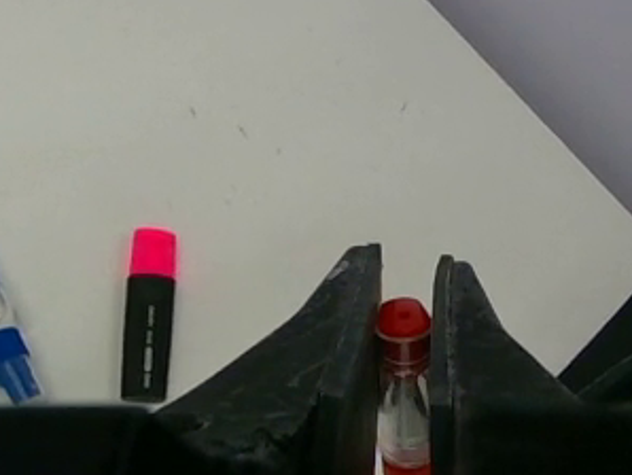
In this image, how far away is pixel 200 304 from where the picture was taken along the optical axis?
0.522m

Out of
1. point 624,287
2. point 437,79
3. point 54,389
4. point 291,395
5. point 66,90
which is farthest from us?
point 437,79

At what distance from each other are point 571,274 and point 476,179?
10.8cm

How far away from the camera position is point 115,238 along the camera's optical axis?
0.528 m

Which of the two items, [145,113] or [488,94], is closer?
[145,113]

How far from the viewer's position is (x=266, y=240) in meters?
0.563

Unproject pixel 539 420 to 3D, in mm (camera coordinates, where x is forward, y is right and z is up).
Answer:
(34, 9, -8)

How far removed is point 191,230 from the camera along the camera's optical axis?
1.804ft

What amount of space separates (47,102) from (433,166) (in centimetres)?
28.3

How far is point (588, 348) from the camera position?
174mm

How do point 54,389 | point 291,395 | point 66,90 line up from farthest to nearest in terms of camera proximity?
point 66,90, point 54,389, point 291,395

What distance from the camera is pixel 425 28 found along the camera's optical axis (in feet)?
2.457

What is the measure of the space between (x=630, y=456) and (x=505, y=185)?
65.9 cm

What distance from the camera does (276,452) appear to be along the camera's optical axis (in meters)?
0.066

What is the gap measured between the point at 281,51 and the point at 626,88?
0.305 metres

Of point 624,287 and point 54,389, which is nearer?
point 54,389

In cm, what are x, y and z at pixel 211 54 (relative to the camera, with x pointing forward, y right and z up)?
(63.9, -7.7, 13.9)

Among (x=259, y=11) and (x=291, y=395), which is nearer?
(x=291, y=395)

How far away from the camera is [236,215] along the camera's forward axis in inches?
22.32

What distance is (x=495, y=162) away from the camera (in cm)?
68.3

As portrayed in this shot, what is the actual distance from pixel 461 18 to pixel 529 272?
0.992 feet

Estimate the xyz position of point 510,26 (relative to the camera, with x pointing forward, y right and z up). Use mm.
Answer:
(767, 184, 201)

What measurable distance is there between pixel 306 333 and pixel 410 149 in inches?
22.12
